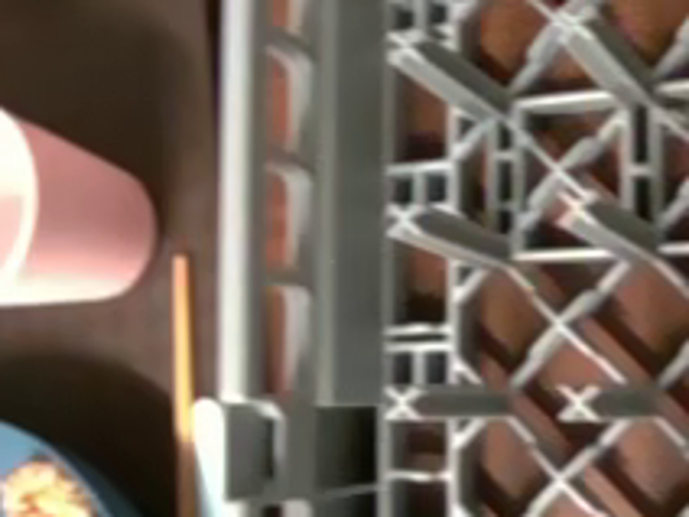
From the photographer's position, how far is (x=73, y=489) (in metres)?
0.445

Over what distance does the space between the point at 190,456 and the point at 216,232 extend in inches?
3.71

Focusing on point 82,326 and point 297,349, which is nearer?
point 297,349

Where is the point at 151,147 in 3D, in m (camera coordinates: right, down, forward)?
(-0.082, -0.047, 0.476)

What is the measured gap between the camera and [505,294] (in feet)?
1.273

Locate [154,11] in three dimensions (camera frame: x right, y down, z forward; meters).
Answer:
(-0.081, -0.107, 0.485)

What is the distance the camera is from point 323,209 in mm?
368

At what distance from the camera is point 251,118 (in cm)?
33.8

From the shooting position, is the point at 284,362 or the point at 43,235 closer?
the point at 284,362

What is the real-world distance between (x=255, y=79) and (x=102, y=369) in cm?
18.8

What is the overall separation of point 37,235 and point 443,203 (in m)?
0.147

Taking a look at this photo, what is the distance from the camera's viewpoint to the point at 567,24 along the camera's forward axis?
364 mm

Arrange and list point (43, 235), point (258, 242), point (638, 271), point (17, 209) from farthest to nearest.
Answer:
point (17, 209) → point (43, 235) → point (638, 271) → point (258, 242)

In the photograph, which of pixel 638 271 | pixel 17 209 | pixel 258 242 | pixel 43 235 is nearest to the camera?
pixel 258 242

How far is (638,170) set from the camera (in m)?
0.356

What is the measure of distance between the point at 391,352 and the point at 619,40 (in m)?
0.138

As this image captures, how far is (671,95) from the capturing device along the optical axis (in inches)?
13.94

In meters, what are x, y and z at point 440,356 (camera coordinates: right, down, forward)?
(0.036, 0.036, 0.388)

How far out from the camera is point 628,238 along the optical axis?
13.44 inches

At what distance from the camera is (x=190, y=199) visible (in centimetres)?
46.3

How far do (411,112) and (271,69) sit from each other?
69 mm

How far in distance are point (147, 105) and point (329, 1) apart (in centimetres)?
13.1

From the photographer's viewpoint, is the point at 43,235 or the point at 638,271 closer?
the point at 638,271
